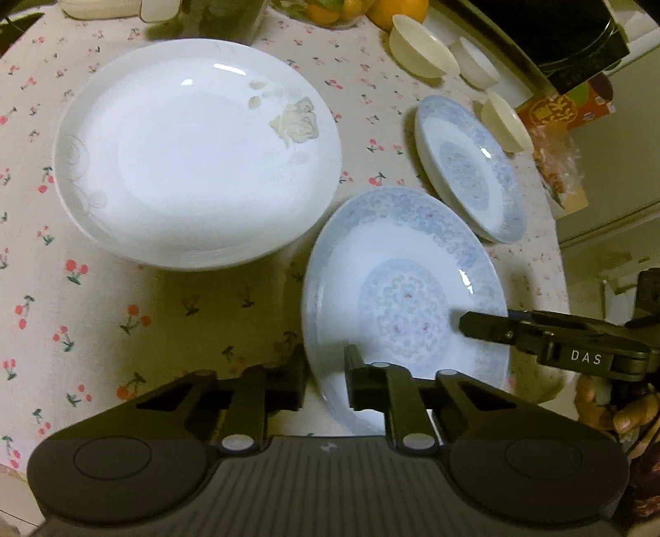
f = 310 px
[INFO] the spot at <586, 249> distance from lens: 70.1 centimeters
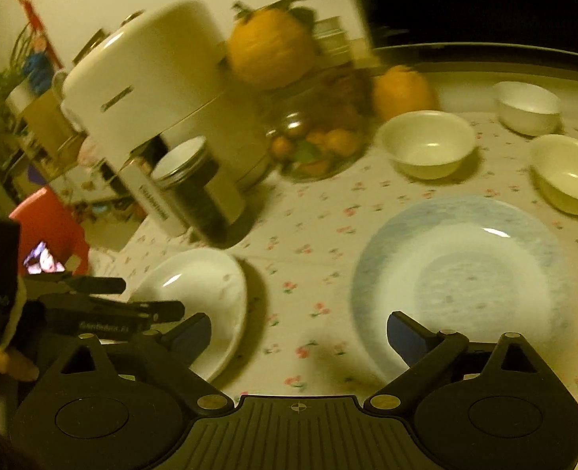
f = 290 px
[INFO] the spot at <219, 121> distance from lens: 33.7 centimeters
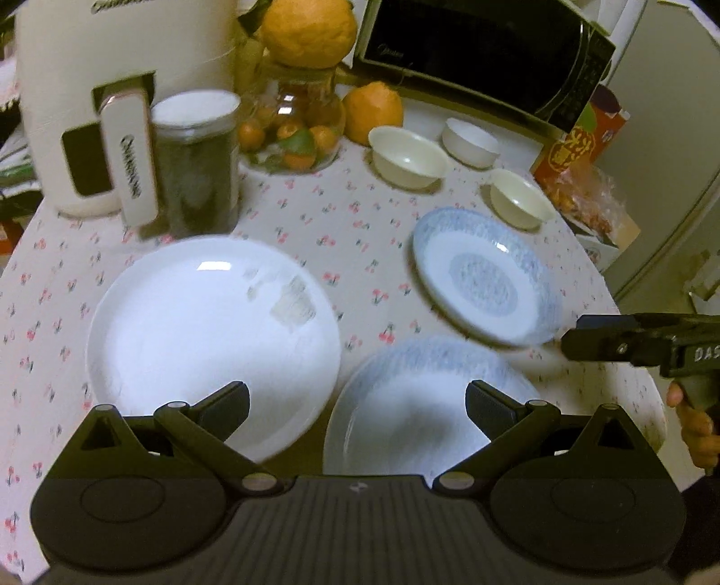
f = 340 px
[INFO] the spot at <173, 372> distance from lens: 19.3 centimeters
